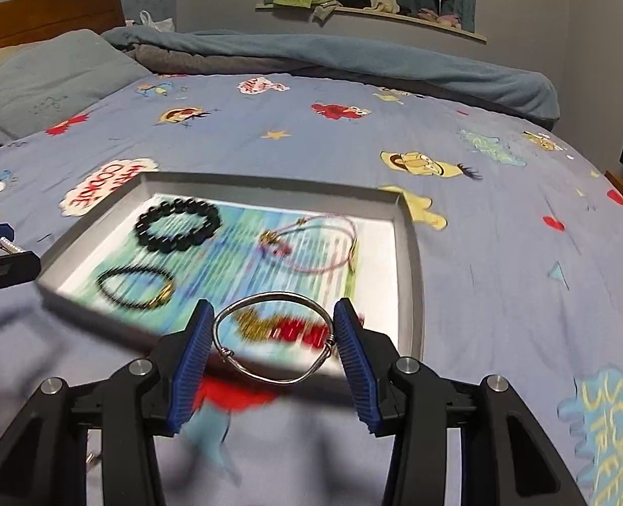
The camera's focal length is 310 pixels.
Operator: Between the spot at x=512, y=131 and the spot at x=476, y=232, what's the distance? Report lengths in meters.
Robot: 0.60 meters
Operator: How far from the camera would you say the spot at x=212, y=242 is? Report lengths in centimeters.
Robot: 28 centimeters
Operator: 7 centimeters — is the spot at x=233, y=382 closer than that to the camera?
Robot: no
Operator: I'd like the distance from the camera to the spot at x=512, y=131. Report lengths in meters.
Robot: 0.67 meters
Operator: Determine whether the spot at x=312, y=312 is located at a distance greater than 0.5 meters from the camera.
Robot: no
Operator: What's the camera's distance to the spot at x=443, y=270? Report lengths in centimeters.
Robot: 26 centimeters
